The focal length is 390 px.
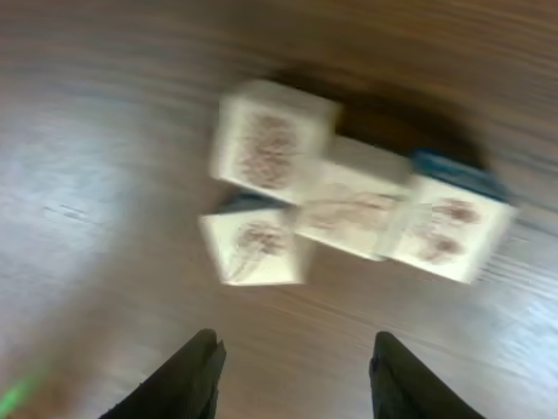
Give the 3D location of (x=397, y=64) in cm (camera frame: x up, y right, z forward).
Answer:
(4.9, 4.1, 13.2)

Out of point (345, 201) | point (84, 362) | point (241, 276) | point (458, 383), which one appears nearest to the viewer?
point (345, 201)

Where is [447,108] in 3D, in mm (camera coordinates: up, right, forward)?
(35, 58, 133)

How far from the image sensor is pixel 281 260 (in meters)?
0.142

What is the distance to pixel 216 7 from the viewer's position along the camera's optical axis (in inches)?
5.51

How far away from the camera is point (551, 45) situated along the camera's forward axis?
0.118 meters

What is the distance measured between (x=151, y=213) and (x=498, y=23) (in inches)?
6.16

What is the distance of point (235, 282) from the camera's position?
0.496 feet

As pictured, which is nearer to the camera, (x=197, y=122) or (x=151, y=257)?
(x=197, y=122)

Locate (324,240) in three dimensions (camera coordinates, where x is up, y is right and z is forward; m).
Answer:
(-0.010, 0.016, 0.133)

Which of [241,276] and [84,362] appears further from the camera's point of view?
[84,362]

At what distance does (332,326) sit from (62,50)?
6.63 inches

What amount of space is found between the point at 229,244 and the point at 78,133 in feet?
0.301

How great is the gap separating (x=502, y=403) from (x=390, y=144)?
0.447 feet

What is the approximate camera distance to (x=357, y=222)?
127 mm

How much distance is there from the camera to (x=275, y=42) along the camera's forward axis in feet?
0.458

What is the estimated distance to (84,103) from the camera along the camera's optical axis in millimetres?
171

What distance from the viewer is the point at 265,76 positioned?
0.146 m

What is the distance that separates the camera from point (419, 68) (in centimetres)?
13.1

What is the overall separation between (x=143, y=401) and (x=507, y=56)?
0.137 metres

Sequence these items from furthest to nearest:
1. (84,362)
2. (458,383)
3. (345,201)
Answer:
(84,362), (458,383), (345,201)

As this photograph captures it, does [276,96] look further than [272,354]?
No

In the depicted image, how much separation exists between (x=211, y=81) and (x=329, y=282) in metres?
0.099
